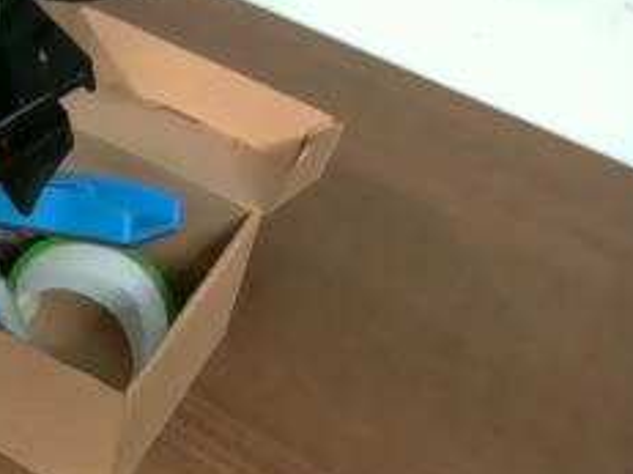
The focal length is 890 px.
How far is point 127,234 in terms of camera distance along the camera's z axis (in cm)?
41.1

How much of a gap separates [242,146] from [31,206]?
212 millimetres

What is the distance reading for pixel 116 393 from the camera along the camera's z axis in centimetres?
34.5

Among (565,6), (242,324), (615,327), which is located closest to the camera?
(242,324)

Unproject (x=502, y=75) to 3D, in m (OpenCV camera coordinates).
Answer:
(0.142, -0.127, 0.732)

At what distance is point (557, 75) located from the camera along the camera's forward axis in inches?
28.22

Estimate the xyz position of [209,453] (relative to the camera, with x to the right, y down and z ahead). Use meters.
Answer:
(-0.056, 0.112, 0.456)

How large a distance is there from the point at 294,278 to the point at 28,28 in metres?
0.28

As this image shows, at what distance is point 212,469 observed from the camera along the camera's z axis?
450 mm

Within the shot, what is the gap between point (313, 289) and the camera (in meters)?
0.56

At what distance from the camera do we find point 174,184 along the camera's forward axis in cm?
45.1

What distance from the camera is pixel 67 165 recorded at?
46.8 centimetres

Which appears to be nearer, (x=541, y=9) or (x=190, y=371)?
(x=190, y=371)

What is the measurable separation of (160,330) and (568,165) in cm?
39.5

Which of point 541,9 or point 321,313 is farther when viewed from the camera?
point 541,9

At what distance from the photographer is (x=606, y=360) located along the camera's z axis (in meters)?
0.58

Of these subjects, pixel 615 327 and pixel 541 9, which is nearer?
pixel 615 327

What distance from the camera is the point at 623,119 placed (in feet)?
2.36

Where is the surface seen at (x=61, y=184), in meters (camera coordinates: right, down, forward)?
(-0.126, -0.026, 0.424)

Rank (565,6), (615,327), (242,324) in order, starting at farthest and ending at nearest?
(565,6) > (615,327) > (242,324)

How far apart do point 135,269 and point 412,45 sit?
0.38 m

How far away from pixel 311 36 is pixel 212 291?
0.40m

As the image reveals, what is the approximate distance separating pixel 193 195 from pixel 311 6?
35.4cm
